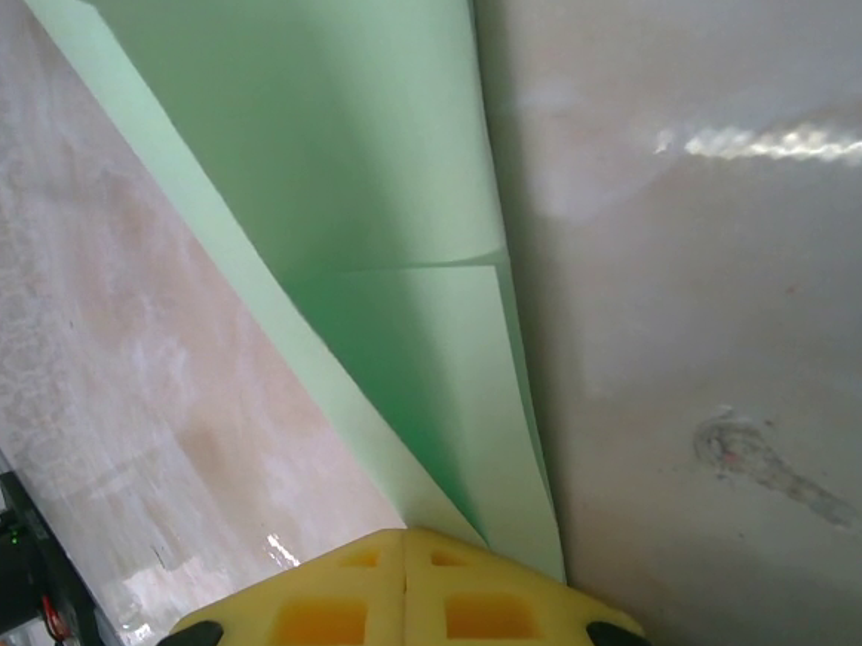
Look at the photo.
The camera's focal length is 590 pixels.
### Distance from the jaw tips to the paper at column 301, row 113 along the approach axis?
0.019 m along the approach axis.

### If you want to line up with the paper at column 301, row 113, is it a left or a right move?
The answer is left.

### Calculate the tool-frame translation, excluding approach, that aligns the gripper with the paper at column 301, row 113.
The gripper should go 0.015 m to the left and 0.065 m up.

